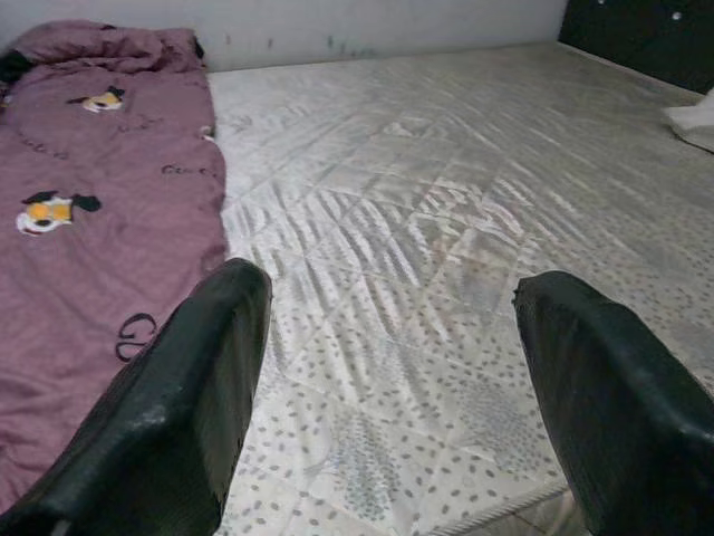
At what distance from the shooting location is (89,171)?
2.697 feet

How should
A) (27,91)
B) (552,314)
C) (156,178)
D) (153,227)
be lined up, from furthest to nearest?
(27,91), (156,178), (153,227), (552,314)

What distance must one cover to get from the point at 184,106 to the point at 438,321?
813 millimetres

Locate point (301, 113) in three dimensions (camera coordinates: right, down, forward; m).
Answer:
(-0.131, -0.363, 1.099)

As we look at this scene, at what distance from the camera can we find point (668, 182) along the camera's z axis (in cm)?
87.0

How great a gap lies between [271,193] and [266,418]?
448 mm

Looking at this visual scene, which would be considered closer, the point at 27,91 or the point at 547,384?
the point at 547,384

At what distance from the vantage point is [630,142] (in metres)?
1.009

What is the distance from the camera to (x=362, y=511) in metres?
0.407

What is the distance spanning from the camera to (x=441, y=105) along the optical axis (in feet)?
3.785

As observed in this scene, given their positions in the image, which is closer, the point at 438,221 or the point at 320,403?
the point at 320,403

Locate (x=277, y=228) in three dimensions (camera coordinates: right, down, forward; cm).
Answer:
(-12.7, -5.7, 73.5)

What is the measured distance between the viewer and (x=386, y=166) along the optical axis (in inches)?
35.26

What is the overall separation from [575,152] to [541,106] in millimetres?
267

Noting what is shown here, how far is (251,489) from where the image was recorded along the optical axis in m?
0.421

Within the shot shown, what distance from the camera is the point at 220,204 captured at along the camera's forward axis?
30.29 inches

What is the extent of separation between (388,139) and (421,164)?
0.427 feet

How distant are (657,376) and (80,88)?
133.4 cm

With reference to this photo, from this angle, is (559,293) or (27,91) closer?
(559,293)

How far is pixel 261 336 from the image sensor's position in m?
0.096

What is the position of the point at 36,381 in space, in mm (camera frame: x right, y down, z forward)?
(-331, 121, 472)

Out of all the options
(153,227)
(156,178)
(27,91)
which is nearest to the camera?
(153,227)

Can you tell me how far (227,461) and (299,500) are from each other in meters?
0.385
